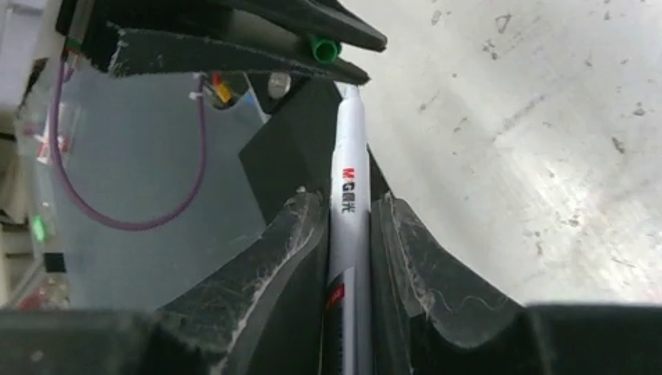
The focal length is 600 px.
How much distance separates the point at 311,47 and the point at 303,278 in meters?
0.189

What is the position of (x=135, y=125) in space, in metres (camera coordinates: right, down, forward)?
(-0.244, -0.078, 0.762)

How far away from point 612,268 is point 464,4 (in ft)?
0.709

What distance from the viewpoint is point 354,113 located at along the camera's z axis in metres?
0.172

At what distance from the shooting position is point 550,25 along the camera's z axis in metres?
0.393

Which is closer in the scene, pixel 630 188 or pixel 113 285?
pixel 630 188

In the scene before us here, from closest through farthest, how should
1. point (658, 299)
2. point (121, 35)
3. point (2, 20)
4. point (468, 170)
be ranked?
1. point (2, 20)
2. point (121, 35)
3. point (658, 299)
4. point (468, 170)

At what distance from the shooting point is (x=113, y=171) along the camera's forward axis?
0.787m

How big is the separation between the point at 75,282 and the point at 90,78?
284 mm

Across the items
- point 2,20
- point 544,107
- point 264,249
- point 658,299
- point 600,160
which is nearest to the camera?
point 264,249

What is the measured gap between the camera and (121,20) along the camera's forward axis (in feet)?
0.722

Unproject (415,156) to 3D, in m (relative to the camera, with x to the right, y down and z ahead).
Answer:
(0.066, -0.025, 0.462)

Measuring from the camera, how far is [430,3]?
1.522 ft

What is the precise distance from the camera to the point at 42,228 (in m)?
0.913

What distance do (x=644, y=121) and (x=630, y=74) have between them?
0.101ft

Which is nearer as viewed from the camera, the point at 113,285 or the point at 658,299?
the point at 658,299

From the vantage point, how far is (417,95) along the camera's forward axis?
465 mm

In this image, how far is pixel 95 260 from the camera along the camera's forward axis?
2.603ft

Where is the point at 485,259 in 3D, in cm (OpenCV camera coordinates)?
(10.6, 4.8, 41.4)

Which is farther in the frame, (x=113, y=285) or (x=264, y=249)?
(x=113, y=285)

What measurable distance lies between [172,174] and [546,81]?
17.36 inches

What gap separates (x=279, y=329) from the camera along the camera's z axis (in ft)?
0.227

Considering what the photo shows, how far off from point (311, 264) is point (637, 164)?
0.309 metres
